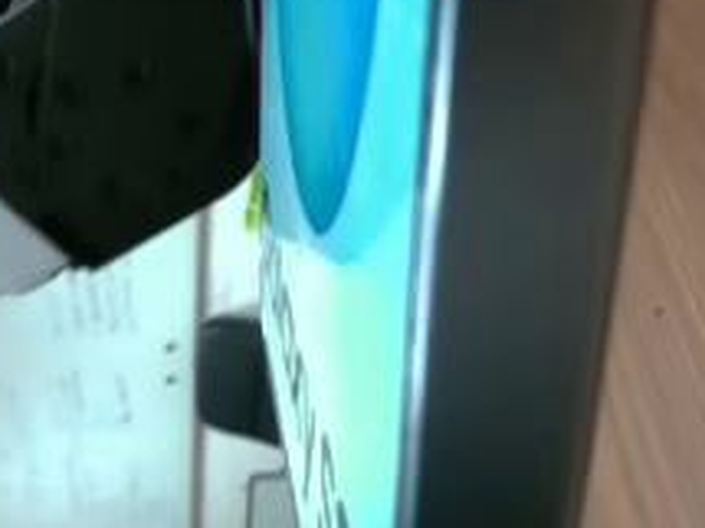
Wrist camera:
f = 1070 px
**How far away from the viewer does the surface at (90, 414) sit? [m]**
Depth: 2.85 metres.

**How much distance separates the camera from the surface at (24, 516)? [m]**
2.99 metres or so.

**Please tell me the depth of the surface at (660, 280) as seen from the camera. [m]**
Maybe 0.42 metres.

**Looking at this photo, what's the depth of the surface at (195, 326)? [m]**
Roughly 2.74 metres.

